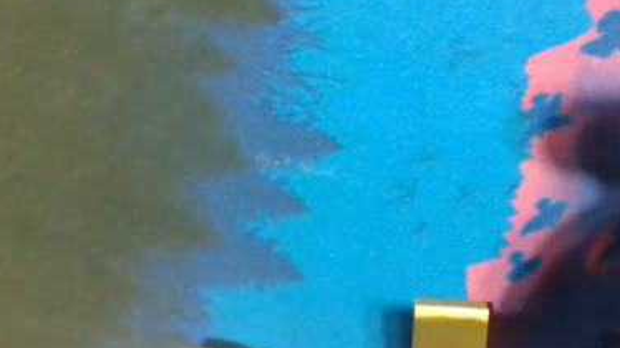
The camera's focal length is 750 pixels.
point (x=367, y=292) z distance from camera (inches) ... 10.4
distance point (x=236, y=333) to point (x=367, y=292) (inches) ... 2.0
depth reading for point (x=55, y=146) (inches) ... 10.9
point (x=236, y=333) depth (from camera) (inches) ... 10.7
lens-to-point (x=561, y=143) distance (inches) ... 10.0
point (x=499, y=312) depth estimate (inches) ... 10.2
